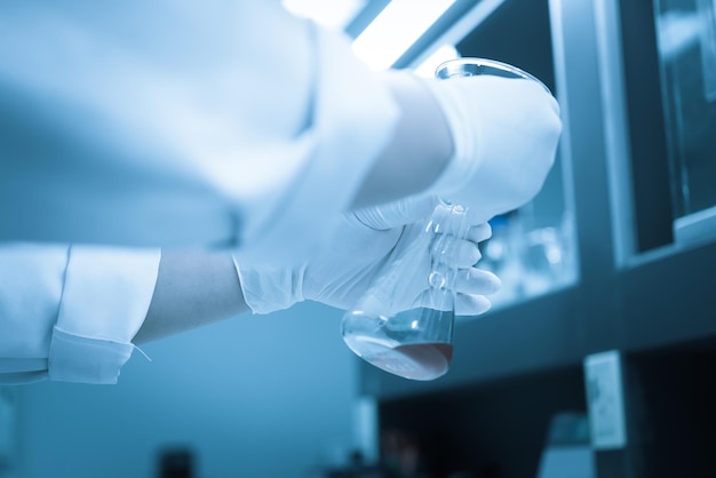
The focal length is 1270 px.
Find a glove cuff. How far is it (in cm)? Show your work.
Location: (459, 135)
Edges: (453, 79), (460, 189)
Size in the image = √((460 - 453)² + (189 - 79)²) = 110 px
Actual size ≈ 6.9 cm
Depth = focal length · actual size / size in the image = 1270 · 6.9 / 110 = 79.7 cm
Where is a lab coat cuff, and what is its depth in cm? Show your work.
Location: (101, 312)
Edges: (71, 381), (127, 249)
Size in the image = √((127 - 71)² + (381 - 249)²) = 143 px
Actual size ≈ 11.0 cm
Depth = focal length · actual size / size in the image = 1270 · 11.0 / 143 = 97.7 cm
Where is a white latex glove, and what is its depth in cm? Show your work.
Location: (365, 262)
Edges: (241, 278), (479, 253)
Size in the image = √((479 - 241)² + (278 - 253)²) = 239 px
Actual size ≈ 18.6 cm
Depth = focal length · actual size / size in the image = 1270 · 18.6 / 239 = 98.8 cm
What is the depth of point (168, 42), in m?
0.745
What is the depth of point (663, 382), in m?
1.300
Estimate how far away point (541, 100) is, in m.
0.837
